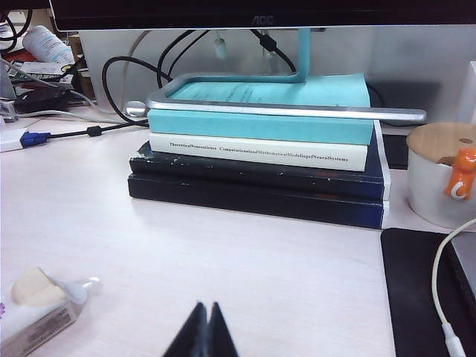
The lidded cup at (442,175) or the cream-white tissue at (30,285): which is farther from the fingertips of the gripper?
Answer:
The lidded cup.
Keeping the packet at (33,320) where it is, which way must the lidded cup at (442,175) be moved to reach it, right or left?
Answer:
Left.
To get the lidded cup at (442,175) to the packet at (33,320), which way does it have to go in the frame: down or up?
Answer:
Down.
